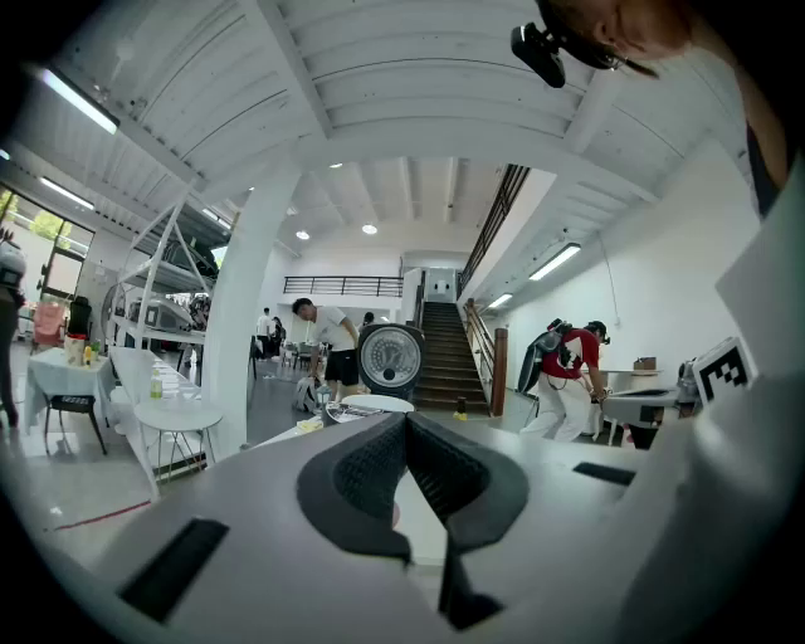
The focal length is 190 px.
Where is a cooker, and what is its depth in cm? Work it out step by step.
Position in the image: (388, 365)
Endpoints: (357, 356), (422, 364)
Size in pixels = sqrt((422 - 357)^2 + (364 - 356)^2) = 65 px
Real size: about 25.3 cm
Distance = focal length * real size / size in pixels = 190 * 25.3 / 65 = 74.0 cm
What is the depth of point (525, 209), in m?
1.782
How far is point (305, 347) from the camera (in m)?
4.794
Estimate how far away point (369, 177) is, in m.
4.583
